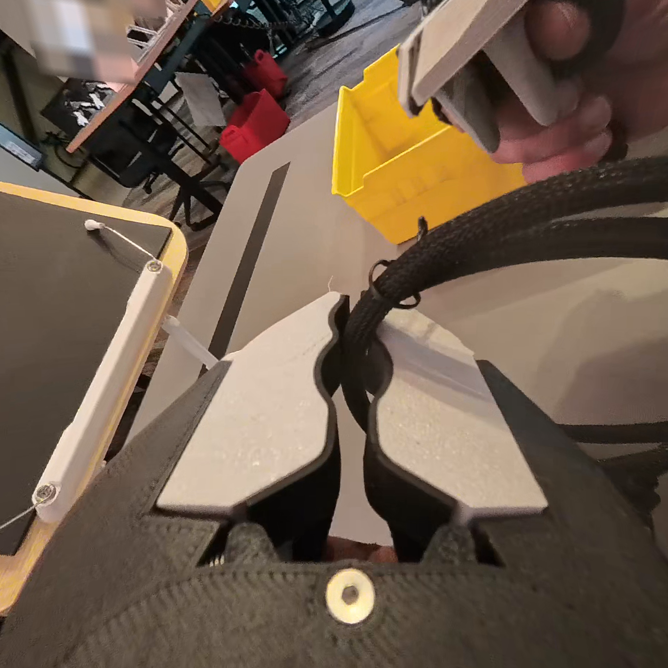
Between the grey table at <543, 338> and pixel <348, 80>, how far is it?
282.5 centimeters
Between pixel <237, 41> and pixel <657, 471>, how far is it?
393.3 centimeters
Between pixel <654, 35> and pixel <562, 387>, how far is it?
19.9 centimeters
